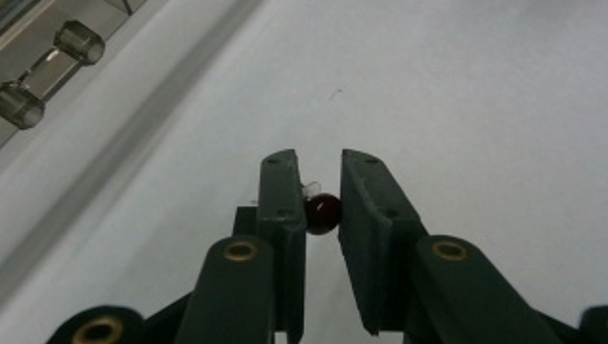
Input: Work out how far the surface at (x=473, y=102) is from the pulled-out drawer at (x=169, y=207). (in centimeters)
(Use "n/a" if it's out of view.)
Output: n/a
Input: Give a pixel on a bead, and its distance along the optical axis in centimeters. (Use "n/a" if it's out of view.)
Output: (x=322, y=213), 8.9 centimetres
Input: Guess how far the surface at (x=503, y=192) is from the lens. (in centimeters)
Output: Roughly 15.3 centimetres
Input: Based on this photo, what's the distance between the surface at (x=318, y=100) and the surface at (x=505, y=192)? (in centimeters)
Output: Roughly 7.7 centimetres
